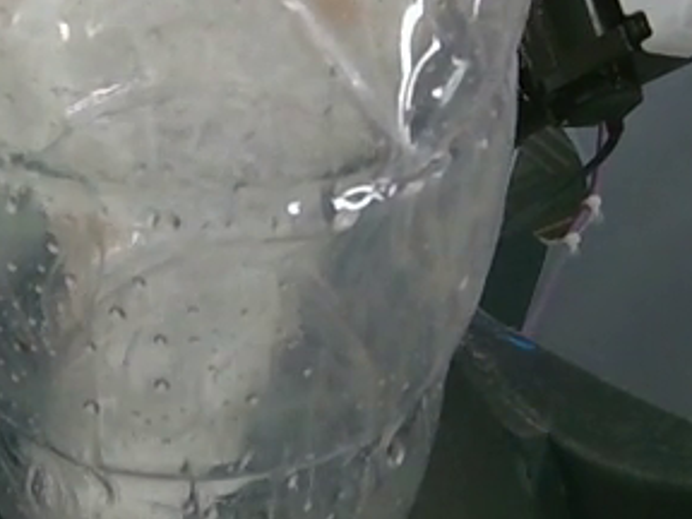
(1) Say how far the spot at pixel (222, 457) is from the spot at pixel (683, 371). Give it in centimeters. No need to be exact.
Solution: 59 centimeters
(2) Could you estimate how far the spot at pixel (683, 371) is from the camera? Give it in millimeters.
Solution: 642 millimeters
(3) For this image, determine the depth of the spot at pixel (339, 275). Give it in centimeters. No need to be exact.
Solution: 9 centimeters
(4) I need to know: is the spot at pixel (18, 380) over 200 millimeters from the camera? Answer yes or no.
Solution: no
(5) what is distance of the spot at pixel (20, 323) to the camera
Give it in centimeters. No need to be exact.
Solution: 9 centimeters
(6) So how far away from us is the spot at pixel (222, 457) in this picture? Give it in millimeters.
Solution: 95 millimeters
